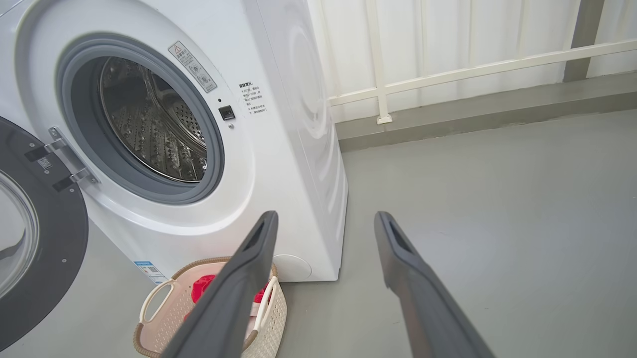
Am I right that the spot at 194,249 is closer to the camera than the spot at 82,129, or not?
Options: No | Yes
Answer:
No
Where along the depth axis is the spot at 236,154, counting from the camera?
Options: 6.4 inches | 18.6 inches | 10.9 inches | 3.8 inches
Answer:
18.6 inches
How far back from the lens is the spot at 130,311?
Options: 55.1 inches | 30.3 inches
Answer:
30.3 inches
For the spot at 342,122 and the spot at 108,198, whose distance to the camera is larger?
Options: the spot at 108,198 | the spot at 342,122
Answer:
the spot at 342,122
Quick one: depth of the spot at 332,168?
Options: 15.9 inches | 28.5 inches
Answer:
28.5 inches
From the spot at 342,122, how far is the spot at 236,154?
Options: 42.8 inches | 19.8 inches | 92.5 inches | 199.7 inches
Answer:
42.8 inches
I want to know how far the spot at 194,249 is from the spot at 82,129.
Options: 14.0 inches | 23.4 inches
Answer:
14.0 inches
